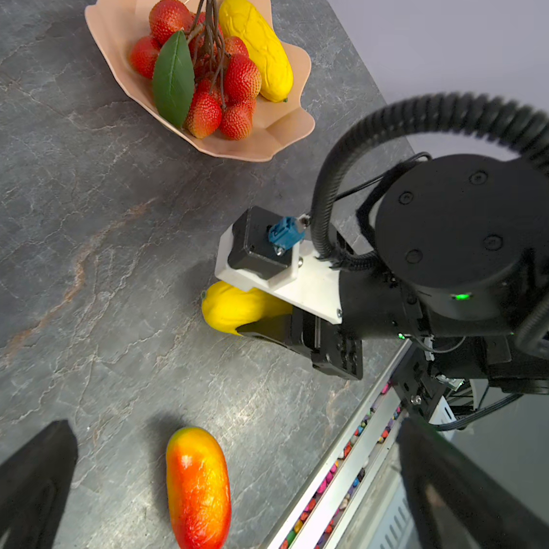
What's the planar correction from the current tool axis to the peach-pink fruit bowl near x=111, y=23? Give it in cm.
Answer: left: 10.5 centimeters; up: 13.1 centimeters
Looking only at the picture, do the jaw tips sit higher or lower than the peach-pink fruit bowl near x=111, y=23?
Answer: lower
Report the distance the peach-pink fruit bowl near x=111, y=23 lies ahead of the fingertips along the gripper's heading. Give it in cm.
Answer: 30.4 centimeters
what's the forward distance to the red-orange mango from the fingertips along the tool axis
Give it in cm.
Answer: 7.8 centimeters
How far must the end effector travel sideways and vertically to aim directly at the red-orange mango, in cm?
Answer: left: 2.0 centimeters; down: 15.7 centimeters
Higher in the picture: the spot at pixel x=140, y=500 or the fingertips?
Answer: the fingertips
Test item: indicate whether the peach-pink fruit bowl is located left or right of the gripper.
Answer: left
